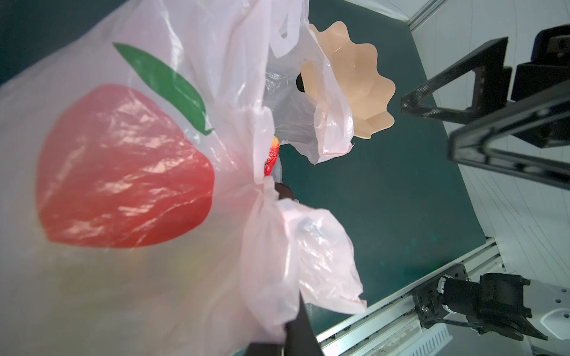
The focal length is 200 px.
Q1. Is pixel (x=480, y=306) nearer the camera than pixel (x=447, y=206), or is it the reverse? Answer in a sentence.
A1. Of pixel (x=480, y=306) and pixel (x=447, y=206), the lower depth value goes to pixel (x=480, y=306).

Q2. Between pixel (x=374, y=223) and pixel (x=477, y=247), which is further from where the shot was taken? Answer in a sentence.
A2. Of pixel (x=477, y=247) and pixel (x=374, y=223), the one with the larger depth is pixel (x=477, y=247).

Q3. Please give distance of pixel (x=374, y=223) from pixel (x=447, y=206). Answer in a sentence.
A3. Pixel (x=374, y=223) and pixel (x=447, y=206) sit about 0.28m from each other.

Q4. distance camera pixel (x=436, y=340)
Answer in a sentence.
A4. In camera coordinates, pixel (x=436, y=340) has a depth of 0.41m.

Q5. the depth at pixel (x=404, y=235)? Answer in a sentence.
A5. The camera depth at pixel (x=404, y=235) is 0.44m.

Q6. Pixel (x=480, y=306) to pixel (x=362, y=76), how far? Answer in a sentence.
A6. Taking depth into account, pixel (x=480, y=306) and pixel (x=362, y=76) are 0.48m apart.

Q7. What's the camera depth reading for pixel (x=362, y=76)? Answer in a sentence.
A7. In this image, the depth of pixel (x=362, y=76) is roughly 0.47m.

